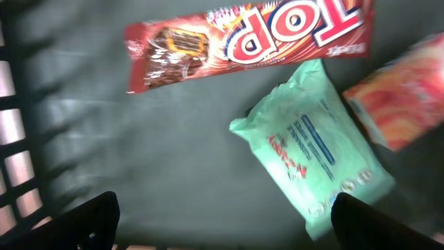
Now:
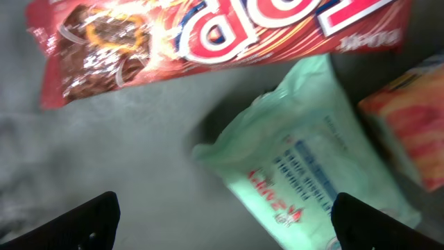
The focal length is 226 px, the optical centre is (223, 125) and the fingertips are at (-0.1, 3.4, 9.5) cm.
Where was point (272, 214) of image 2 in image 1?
[285, 171]
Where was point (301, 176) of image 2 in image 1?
[306, 141]
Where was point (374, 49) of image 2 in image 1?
[350, 55]
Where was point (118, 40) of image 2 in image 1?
[189, 48]
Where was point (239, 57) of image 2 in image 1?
[264, 60]
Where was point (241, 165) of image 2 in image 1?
[264, 132]
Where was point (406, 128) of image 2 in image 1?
[373, 105]
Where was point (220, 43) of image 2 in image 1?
[252, 51]
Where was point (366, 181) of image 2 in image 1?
[351, 146]
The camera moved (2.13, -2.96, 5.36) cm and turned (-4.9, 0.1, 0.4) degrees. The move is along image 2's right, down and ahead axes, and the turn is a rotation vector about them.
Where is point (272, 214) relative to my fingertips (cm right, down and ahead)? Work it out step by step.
In image 1: (285, 171)
Lens distortion: small
With the camera's turn undone = (285, 171) rotated by (4.9, -0.1, -0.4) degrees = (284, 151)
Disparity in y = 151 - 214 = -63 px
Pixels from centre = 151 - 125 = 26 px
Depth = (focal length · move down - pixels from centre · move ahead) / disparity = (226 · (-2.96) - 26 · 5.36) / (-63) = (-668.96 - 139.36) / (-63) = -808.32 / (-63) = 12.8 cm
Right of the camera = (x - centre x) · depth / focal length = (272 - 223) · 12.8 / 226 = 2.8 cm
Down from the camera = (y - centre y) · depth / focal length = (214 - 125) · 12.8 / 226 = 5.0 cm
From the fingertips = (right, down, depth) - fingertips = (2.8, 5.0, 12.8) - (-0.1, 3.4, 9.5) = (2.9, 1.6, 3.3) cm
Would closing now pinch that exact spot? no
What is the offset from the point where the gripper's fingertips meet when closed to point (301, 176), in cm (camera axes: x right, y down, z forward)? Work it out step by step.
In image 1: (306, 141)
Lens distortion: small
With the camera's turn undone = (306, 141) rotated by (4.9, -0.1, -0.4) degrees = (305, 121)
Disparity in y = 121 - 176 = -55 px
Pixels from centre = 121 - 125 = -4 px
Depth = (focal length · move down - pixels from centre · move ahead) / disparity = (226 · (-2.96) - (-4) · 5.36) / (-55) = (-668.96 - (-21.44)) / (-55) = -647.52 / (-55) = 11.8 cm
Right of the camera = (x - centre x) · depth / focal length = (301 - 223) · 11.8 / 226 = 4.1 cm
Down from the camera = (y - centre y) · depth / focal length = (176 - 125) · 11.8 / 226 = 2.7 cm
From the fingertips = (right, down, depth) - fingertips = (4.1, 2.7, 11.8) - (-0.1, 3.4, 9.5) = (4.2, -0.7, 2.3) cm
Would closing now pinch that exact spot? no
